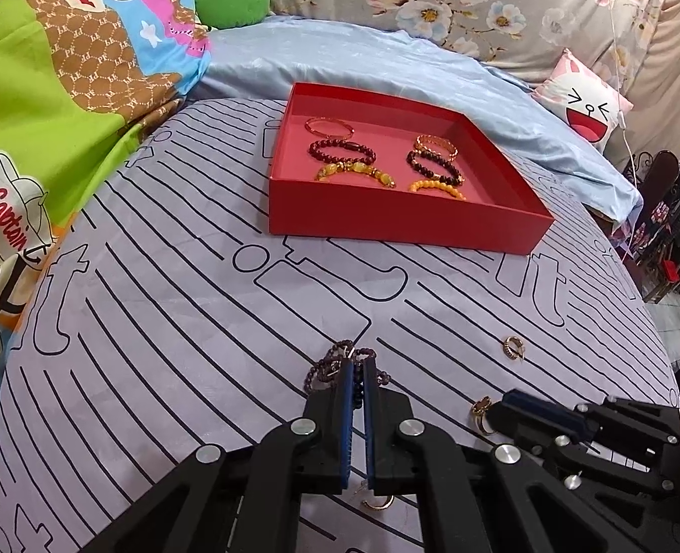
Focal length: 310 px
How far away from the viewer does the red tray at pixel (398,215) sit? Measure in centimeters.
21.4 centimeters
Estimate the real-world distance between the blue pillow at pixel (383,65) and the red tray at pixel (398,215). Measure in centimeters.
53.2 centimeters
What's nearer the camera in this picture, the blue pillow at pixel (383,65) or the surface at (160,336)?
The surface at (160,336)
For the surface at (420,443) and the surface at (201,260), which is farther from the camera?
The surface at (201,260)
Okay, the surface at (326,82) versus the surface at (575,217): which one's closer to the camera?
The surface at (575,217)
